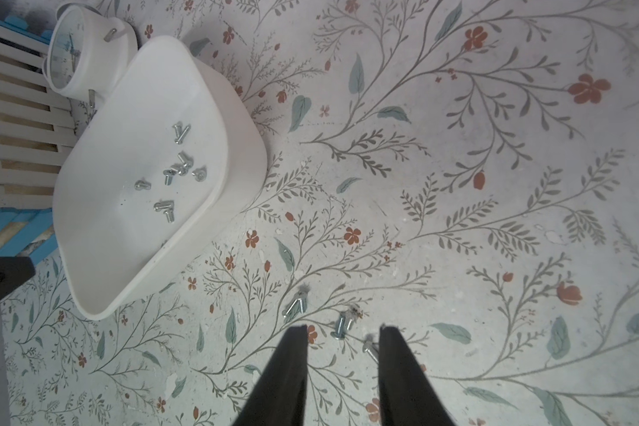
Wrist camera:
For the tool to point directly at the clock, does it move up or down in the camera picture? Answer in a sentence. I'd say up.
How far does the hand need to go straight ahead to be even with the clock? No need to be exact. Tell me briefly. Around 29 centimetres forward.
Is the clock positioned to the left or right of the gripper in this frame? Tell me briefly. Confirmed: left.
